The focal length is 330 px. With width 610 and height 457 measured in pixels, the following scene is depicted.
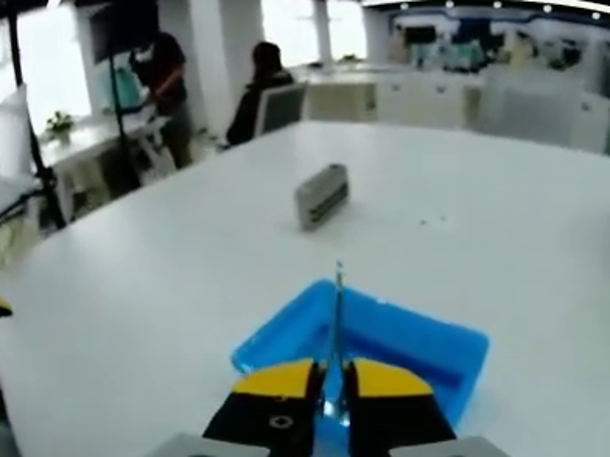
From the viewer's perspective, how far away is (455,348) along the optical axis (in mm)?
239

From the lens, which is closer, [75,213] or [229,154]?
[229,154]

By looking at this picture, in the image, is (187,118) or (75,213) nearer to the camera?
(75,213)

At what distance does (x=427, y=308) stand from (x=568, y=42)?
227.18 inches

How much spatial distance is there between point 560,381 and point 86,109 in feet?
15.351

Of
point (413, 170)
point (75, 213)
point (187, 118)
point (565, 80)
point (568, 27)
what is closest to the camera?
point (413, 170)

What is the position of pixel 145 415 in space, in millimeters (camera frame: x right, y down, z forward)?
(-150, 177, 244)

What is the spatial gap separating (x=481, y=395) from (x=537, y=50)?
5740 mm

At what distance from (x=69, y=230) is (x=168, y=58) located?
6.227ft

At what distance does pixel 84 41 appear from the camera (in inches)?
117.36

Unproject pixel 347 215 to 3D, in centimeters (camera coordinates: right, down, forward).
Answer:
(6.9, -2.1, 53.2)

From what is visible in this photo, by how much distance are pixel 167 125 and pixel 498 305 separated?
2569 millimetres

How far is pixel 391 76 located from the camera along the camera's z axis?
2547 mm

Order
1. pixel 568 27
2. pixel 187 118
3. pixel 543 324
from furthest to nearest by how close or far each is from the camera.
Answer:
pixel 568 27, pixel 187 118, pixel 543 324

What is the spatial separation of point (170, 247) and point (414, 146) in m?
0.635

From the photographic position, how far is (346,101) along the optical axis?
352.9 centimetres

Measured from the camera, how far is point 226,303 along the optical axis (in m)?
0.380

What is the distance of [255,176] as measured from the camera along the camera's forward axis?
74.6 centimetres

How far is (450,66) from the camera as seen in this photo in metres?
4.462

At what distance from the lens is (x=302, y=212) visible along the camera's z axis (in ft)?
1.617

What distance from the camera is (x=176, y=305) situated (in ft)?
1.255

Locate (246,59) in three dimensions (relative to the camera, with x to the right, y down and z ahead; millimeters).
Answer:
(-785, -2139, 3770)

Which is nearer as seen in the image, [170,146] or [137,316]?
[137,316]
